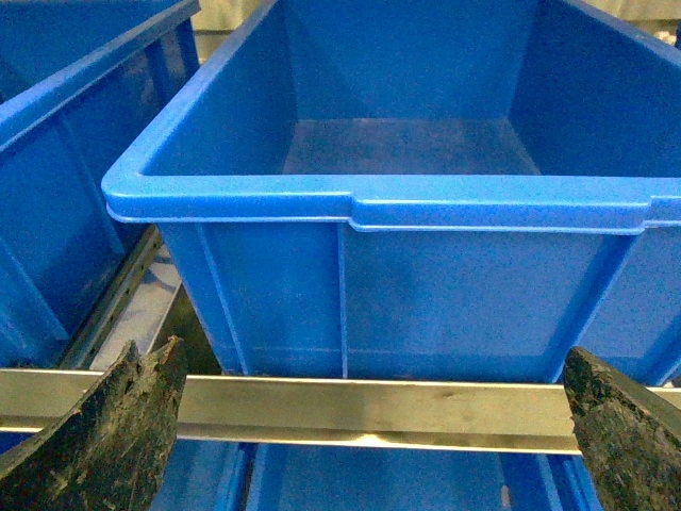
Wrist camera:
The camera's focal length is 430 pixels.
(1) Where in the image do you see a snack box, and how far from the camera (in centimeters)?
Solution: Snack box not visible.
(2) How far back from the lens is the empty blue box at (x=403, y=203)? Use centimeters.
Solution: 16.3 centimetres.
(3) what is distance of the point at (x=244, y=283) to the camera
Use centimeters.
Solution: 22.2 centimetres.
